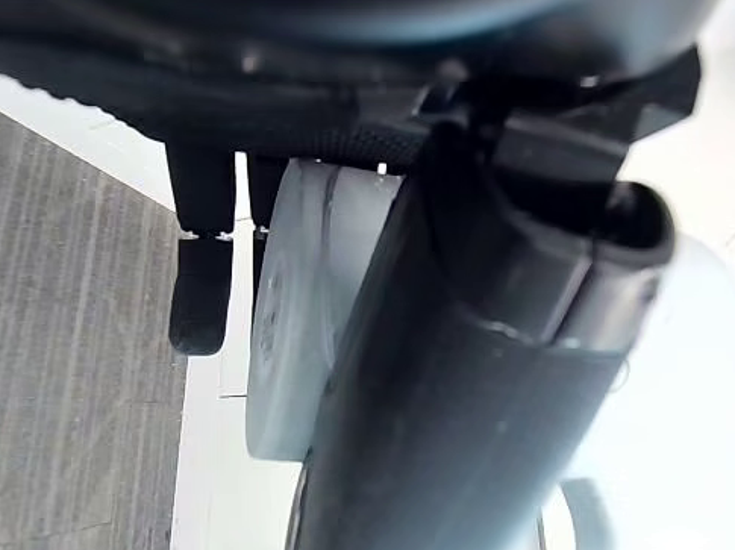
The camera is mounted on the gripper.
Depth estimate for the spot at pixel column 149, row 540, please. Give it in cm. 89.7 centimeters
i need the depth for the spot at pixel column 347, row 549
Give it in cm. 6.8 centimeters
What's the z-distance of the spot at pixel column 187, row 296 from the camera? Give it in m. 0.138 meters
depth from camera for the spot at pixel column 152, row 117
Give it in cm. 6.8 centimeters
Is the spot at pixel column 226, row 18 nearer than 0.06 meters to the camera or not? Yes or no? yes
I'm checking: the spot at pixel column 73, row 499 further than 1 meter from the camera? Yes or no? no
